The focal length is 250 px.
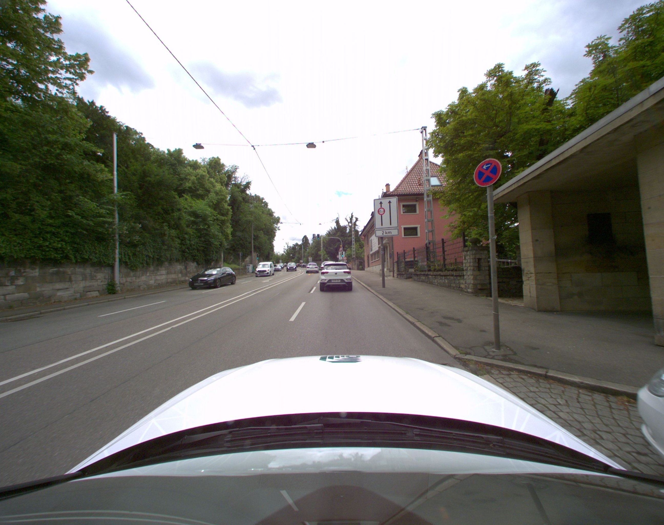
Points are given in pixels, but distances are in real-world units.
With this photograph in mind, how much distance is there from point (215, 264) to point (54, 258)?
15.0 metres

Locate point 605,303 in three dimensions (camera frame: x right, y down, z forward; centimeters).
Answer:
(667, 104, 617)

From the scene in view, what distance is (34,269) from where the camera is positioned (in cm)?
1008

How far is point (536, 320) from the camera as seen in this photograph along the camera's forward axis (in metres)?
5.28

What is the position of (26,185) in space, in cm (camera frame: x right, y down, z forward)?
(-1216, -293, 972)

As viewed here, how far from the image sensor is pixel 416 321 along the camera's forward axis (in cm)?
579

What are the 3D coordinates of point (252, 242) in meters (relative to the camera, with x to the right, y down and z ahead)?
(-14.34, -3.13, 42.47)

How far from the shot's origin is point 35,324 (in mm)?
7077

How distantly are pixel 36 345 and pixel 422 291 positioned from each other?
36.3ft

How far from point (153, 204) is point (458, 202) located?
1850 centimetres

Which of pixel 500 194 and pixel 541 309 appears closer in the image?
pixel 541 309

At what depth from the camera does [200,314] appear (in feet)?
24.9

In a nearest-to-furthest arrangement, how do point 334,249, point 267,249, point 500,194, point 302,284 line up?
point 500,194 → point 302,284 → point 267,249 → point 334,249

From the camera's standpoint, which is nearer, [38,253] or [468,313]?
[468,313]

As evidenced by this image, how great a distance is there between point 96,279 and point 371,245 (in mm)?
25611

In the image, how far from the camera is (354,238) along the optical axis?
54.9 meters

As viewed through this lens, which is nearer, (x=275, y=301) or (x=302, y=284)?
(x=275, y=301)

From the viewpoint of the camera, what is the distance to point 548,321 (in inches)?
202

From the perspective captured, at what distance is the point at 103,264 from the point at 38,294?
3.07 metres

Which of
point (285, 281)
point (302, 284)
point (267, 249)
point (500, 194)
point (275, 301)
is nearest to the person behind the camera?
point (500, 194)

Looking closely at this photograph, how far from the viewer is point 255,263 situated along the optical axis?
4324cm

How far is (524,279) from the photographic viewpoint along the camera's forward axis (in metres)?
6.59

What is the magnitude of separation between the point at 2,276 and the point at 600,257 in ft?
62.3
